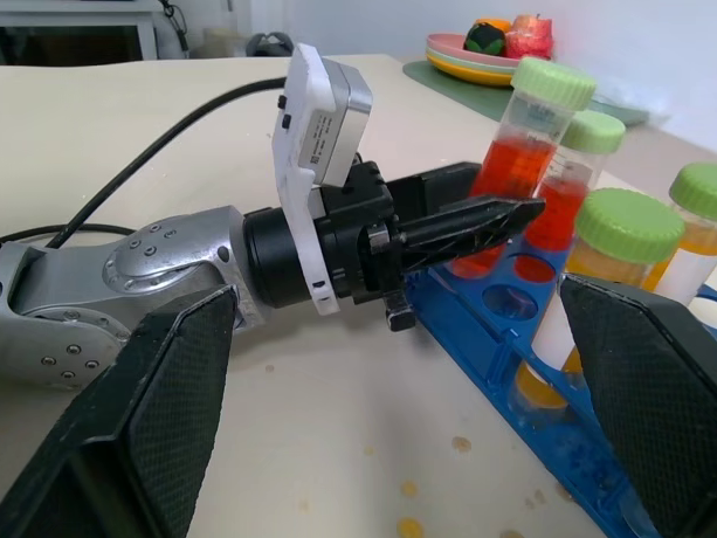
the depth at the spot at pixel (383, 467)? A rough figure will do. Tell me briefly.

The depth of the spot at pixel (383, 467) is 21 centimeters.

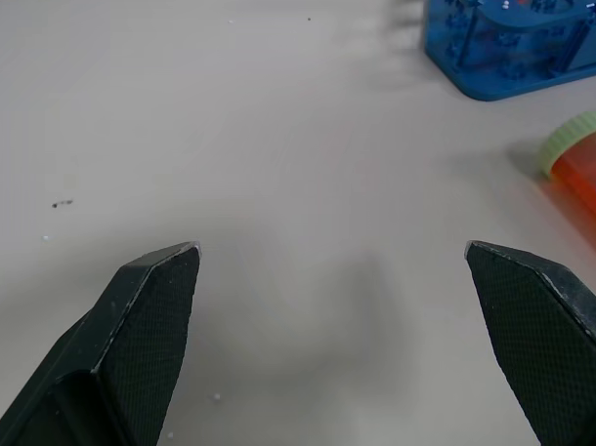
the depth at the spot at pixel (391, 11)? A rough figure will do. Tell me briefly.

The depth of the spot at pixel (391, 11) is 28 centimeters.

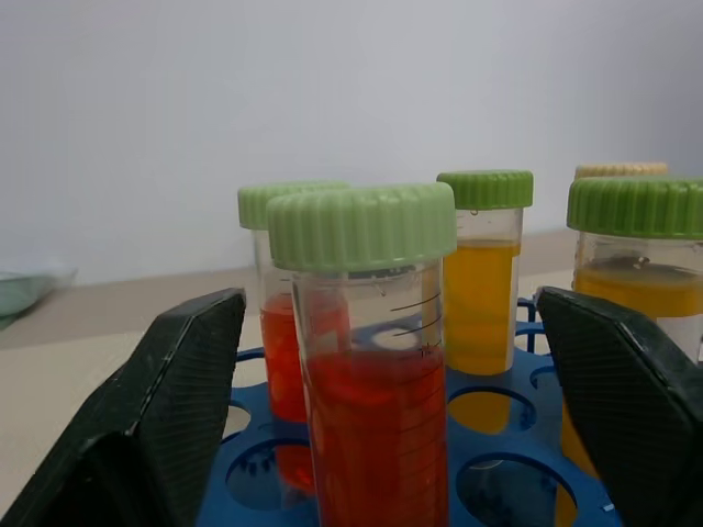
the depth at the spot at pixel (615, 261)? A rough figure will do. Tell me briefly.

The depth of the spot at pixel (615, 261) is 9 centimeters.

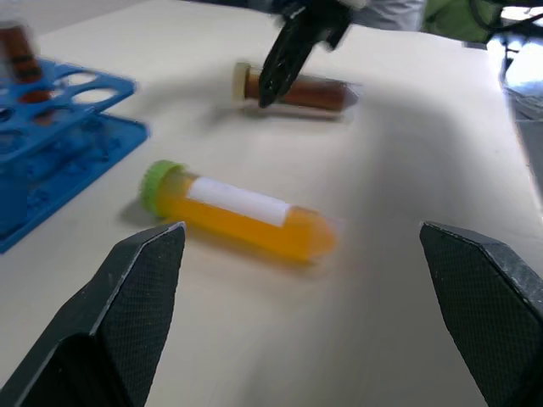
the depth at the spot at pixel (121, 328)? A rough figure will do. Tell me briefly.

The depth of the spot at pixel (121, 328) is 6 centimeters.

